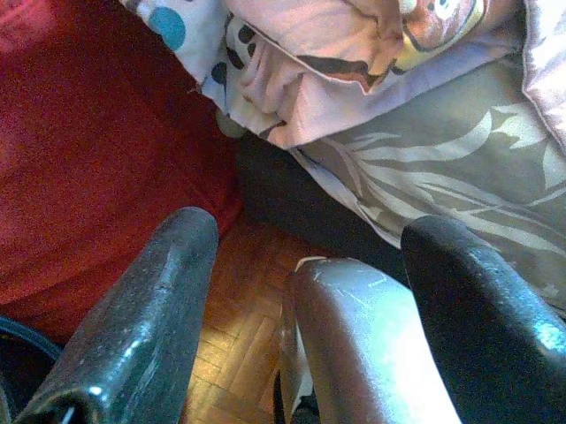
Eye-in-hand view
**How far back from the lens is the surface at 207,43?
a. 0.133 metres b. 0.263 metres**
b

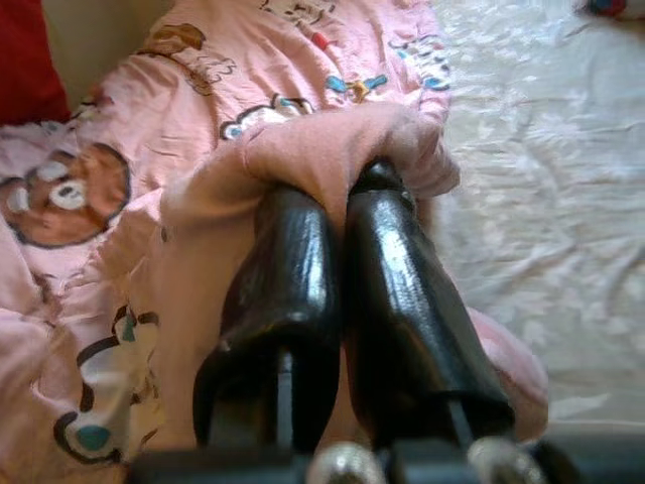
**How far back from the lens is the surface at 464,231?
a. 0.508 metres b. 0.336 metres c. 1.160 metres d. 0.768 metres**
a

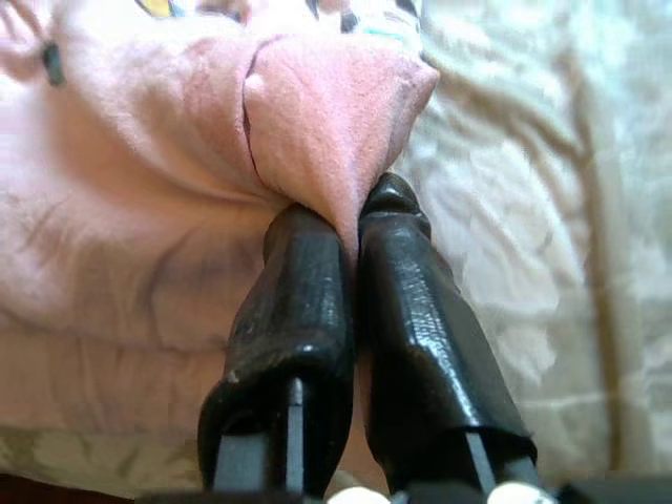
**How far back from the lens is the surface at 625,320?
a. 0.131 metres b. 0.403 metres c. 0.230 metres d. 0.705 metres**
c

